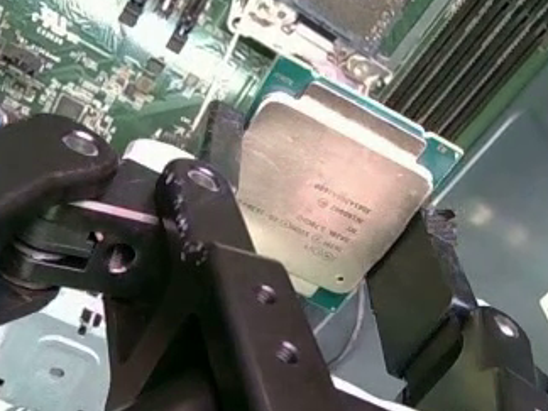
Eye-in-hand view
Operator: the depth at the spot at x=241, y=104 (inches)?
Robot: Roughly 11.7 in
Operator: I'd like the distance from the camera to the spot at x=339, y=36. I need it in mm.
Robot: Roughly 277 mm
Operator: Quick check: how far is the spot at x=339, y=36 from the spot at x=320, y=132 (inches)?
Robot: Roughly 5.9 in
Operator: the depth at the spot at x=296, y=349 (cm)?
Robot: Roughly 8.1 cm
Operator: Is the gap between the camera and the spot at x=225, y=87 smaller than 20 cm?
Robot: Nope
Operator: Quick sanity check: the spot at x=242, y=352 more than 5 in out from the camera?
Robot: Nope
